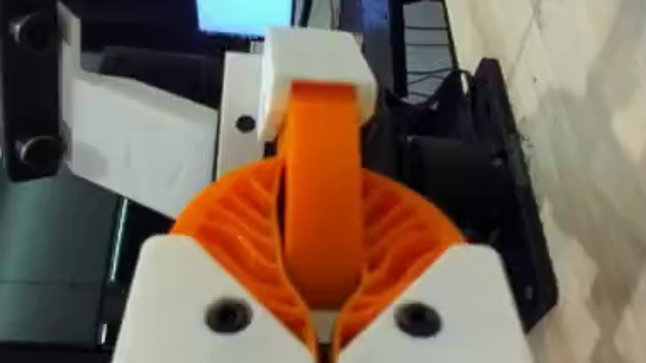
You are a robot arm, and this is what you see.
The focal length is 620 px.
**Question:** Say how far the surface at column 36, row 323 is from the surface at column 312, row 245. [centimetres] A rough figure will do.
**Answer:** 364 centimetres

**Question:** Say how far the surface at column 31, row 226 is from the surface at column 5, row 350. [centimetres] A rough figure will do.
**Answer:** 183 centimetres

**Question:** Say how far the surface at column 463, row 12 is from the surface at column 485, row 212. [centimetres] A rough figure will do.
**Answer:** 23 centimetres

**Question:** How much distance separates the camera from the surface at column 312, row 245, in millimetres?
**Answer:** 135 millimetres

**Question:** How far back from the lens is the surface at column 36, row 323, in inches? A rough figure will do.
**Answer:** 132 inches

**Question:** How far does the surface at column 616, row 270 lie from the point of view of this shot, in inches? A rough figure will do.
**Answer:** 12 inches

